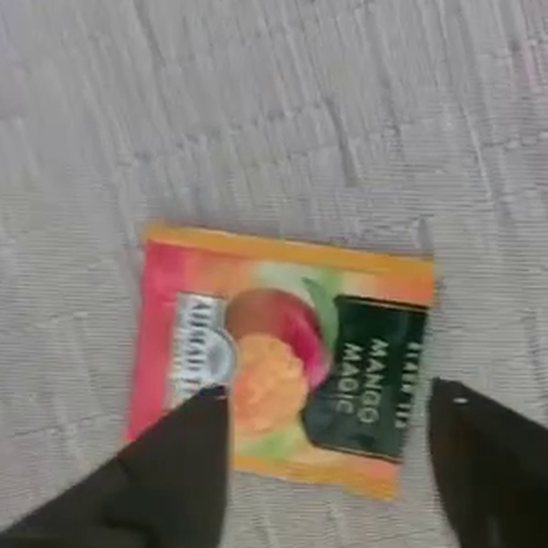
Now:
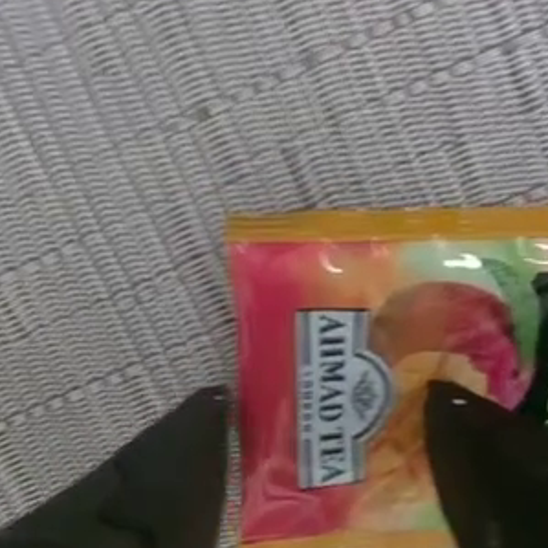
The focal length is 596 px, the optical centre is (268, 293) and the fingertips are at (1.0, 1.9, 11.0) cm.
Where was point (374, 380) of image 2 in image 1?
[224, 348]
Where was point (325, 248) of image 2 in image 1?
[207, 254]
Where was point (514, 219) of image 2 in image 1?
[331, 254]
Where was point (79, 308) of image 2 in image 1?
[50, 268]
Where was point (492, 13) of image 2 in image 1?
[334, 123]
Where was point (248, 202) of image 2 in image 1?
[165, 217]
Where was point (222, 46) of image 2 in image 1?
[163, 119]
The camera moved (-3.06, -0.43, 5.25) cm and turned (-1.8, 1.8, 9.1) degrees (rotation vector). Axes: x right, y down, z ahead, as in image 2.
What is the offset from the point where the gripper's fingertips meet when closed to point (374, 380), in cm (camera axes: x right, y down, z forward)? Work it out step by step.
In image 1: (224, 348)
Lens distortion: small
With the camera's turn undone = (224, 348) rotated by (1.8, -1.8, -9.1) degrees = (213, 337)
Disparity in x = 213 − 374 = -161 px
Pixels from centre = 213 − 268 = -55 px
Depth = (focal length × move right − pixels from centre × move ahead) / disparity = (596 × (-3.06) − (-55) × 5.25) / (-161) = (-1823.76 − (-288.75)) / (-161) = -1535.01 / (-161) = 9.5 cm
Right of the camera = (x − centre x) × depth / focal length = (374 − 268) × 9.5 / 596 = 1.7 cm
Down from the camera = (y − centre y) × depth / focal length = (380 − 293) × 9.5 / 596 = 1.4 cm
From the fingertips = (right, down, depth) − fingertips = (1.7, 1.4, 9.5) − (1.0, 1.9, 11.0) = (0.7, -0.5, -1.5) cm
Is that point where the fingertips would close? yes
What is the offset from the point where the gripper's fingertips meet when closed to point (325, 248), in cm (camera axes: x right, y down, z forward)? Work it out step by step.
In image 1: (207, 254)
Lens distortion: small
With the camera's turn undone = (207, 254) rotated by (1.8, -1.8, -9.1) degrees = (181, 247)
Disparity in x = 181 − 325 = -144 px
Pixels from centre = 181 − 268 = -87 px
Depth = (focal length × move right − pixels from centre × move ahead) / disparity = (596 × (-3.06) − (-87) × 5.25) / (-144) = (-1823.76 − (-456.75)) / (-144) = -1367.01 / (-144) = 9.5 cm
Right of the camera = (x − centre x) × depth / focal length = (325 − 268) × 9.5 / 596 = 0.9 cm
Down from the camera = (y − centre y) × depth / focal length = (248 − 293) × 9.5 / 596 = -0.7 cm
From the fingertips = (right, down, depth) − fingertips = (0.9, -0.7, 9.5) − (1.0, 1.9, 11.0) = (-0.1, -2.6, -1.5) cm
Is that point where the fingertips would close? no
